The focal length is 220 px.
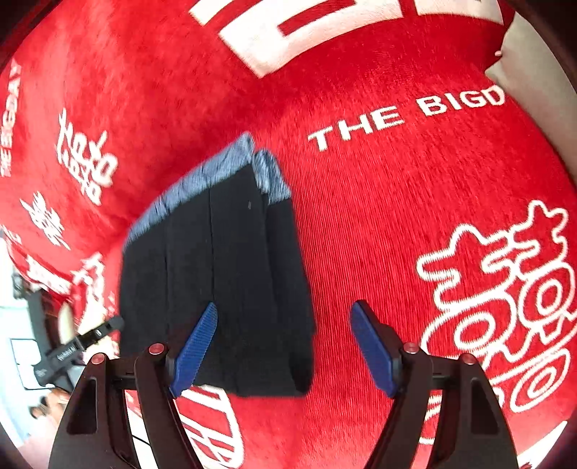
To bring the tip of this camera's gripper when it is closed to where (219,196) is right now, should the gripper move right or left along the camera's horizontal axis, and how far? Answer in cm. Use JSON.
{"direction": "left", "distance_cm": 5.2}

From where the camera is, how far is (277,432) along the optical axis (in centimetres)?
15.8

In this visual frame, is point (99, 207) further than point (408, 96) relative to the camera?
Yes

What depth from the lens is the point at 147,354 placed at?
0.064m

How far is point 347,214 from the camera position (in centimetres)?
17.0

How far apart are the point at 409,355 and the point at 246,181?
0.480 ft

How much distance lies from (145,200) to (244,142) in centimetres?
25.9

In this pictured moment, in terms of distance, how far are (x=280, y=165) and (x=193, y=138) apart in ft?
0.373

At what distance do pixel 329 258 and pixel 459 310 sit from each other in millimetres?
109

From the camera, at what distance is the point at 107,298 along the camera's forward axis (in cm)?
45.9

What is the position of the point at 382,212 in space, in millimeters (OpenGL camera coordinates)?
(73, 23, -156)

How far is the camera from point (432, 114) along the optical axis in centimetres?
14.2

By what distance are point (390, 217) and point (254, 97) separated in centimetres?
17.6

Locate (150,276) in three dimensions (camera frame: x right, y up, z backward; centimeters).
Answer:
(-14.3, -3.6, -20.5)

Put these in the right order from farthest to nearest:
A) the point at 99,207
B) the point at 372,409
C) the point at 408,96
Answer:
the point at 99,207
the point at 408,96
the point at 372,409

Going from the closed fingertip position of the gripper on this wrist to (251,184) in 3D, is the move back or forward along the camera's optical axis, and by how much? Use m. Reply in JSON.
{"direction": "forward", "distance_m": 0.027}

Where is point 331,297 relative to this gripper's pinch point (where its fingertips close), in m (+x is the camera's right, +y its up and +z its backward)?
(0.034, -0.005, -0.035)

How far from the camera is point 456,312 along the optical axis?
0.113 metres

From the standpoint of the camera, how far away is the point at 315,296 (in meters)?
0.171

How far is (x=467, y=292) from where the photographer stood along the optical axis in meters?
0.111

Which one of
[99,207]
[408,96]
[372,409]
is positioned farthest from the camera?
[99,207]

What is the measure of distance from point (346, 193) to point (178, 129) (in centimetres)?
19.5

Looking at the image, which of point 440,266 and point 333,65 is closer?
point 440,266

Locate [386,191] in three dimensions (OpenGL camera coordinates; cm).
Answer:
(7.9, 4.1, -15.7)

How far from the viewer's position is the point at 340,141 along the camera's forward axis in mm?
185

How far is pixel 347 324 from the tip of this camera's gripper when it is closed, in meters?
0.056

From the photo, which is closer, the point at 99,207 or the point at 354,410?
the point at 354,410
